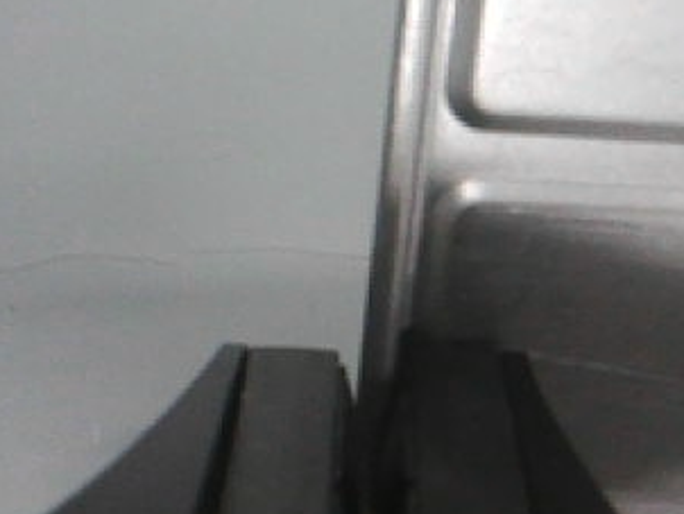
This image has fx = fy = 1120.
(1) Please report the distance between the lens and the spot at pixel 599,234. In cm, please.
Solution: 12.9 centimetres.
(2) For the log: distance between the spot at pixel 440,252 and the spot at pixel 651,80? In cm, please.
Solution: 3.0 centimetres.
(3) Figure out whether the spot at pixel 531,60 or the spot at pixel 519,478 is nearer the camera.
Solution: The spot at pixel 519,478.
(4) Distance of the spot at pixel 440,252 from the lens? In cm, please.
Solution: 11.9 centimetres.
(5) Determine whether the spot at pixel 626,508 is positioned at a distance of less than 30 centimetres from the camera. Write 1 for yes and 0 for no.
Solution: 1
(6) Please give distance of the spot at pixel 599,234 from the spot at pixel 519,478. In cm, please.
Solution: 4.3 centimetres.
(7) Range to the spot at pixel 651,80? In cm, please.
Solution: 12.0 centimetres.
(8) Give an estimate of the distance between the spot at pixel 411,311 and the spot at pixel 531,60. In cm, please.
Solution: 3.0 centimetres.
